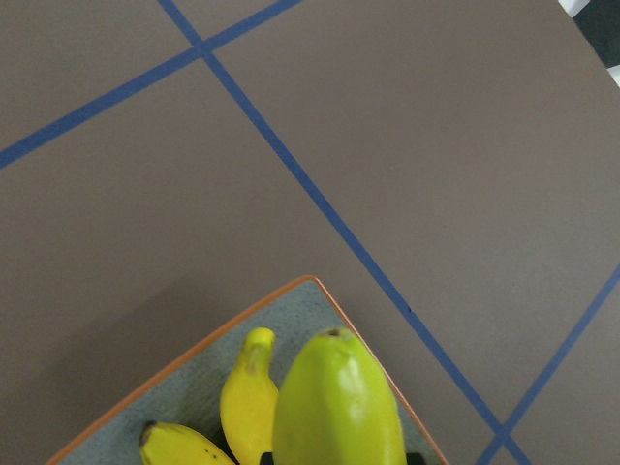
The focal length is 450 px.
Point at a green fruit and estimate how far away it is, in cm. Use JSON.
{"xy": [336, 409], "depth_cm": 12.5}
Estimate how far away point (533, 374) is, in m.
0.41
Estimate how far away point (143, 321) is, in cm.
31.0
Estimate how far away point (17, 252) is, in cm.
29.3
